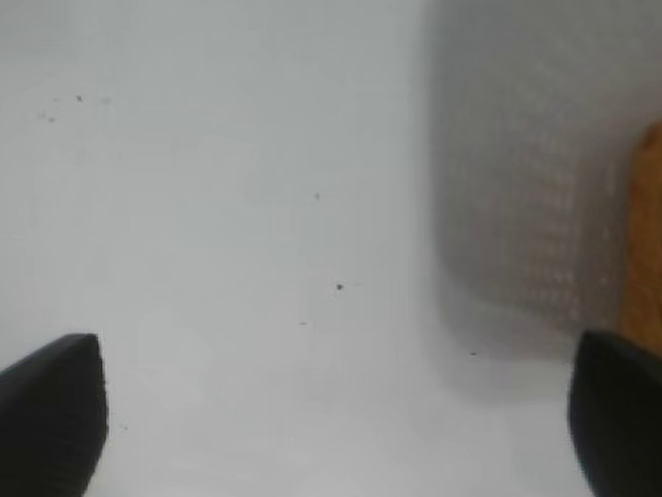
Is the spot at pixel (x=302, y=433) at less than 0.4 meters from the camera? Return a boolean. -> true
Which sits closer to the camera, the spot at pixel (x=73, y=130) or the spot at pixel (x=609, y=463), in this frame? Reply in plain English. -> Depth-wise, of the spot at pixel (x=73, y=130) and the spot at pixel (x=609, y=463), the nearer is the spot at pixel (x=609, y=463).
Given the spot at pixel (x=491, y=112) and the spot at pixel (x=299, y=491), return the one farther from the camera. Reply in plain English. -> Of the spot at pixel (x=491, y=112) and the spot at pixel (x=299, y=491), the more distant from the viewpoint is the spot at pixel (x=299, y=491).
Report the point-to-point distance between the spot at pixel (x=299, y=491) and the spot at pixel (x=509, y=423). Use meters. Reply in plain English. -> The estimated distance from the spot at pixel (x=509, y=423) to the spot at pixel (x=299, y=491) is 0.11 meters.
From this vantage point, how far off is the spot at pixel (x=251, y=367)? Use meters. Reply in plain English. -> From the viewpoint of this photo, the spot at pixel (x=251, y=367) is 0.31 meters away.
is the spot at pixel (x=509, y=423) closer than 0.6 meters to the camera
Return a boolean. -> true
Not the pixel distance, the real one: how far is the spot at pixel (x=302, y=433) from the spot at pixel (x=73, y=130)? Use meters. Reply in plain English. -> The spot at pixel (x=302, y=433) and the spot at pixel (x=73, y=130) are 0.17 meters apart.
